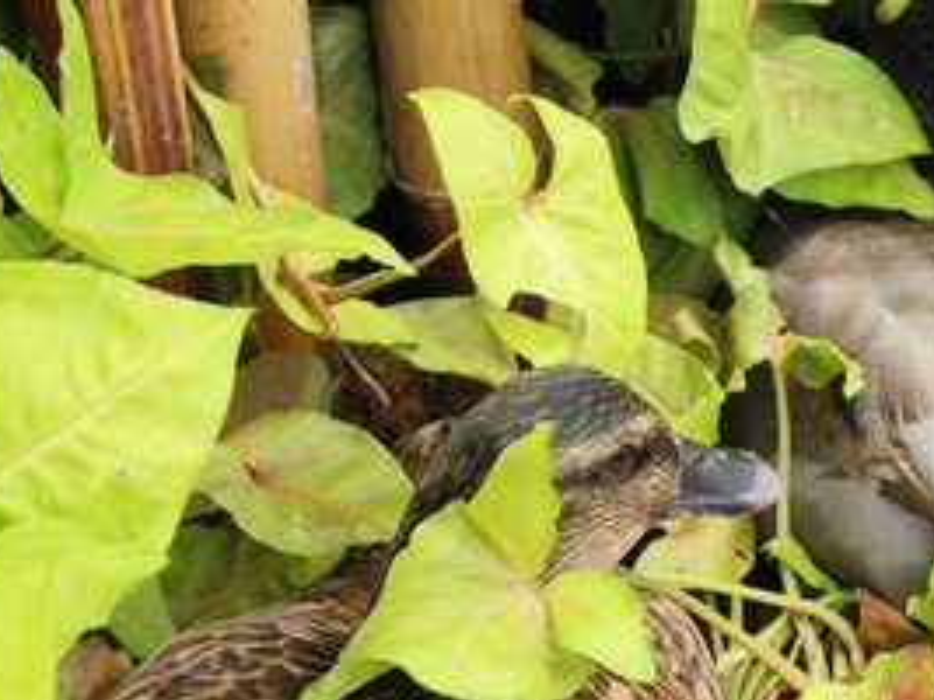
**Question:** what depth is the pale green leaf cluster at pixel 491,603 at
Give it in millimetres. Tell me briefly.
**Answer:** Roughly 921 millimetres from the viewpoint.

